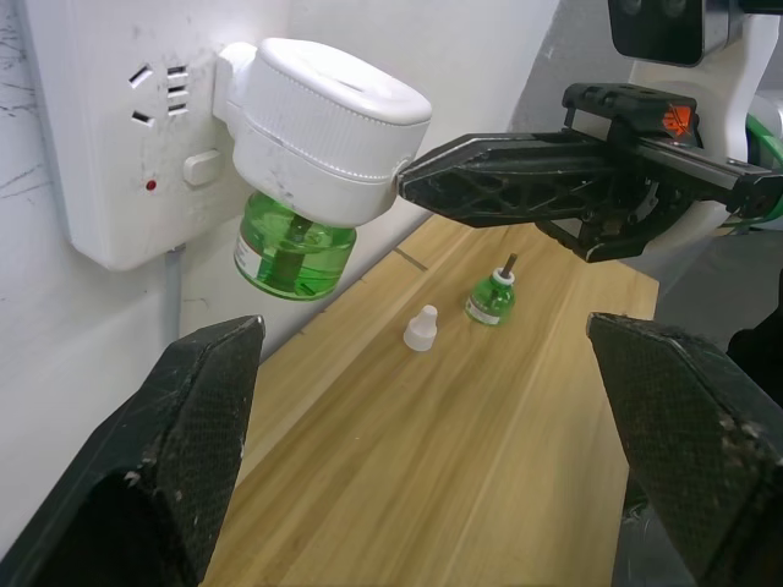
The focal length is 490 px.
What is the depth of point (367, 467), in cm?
33.2
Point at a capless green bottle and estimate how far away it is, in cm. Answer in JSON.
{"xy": [493, 297], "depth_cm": 46.5}
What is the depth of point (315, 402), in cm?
36.2
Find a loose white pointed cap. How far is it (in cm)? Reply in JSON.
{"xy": [421, 328], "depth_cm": 41.9}
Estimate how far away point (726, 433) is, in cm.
6.4
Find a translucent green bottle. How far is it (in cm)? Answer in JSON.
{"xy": [295, 246], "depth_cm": 15.5}
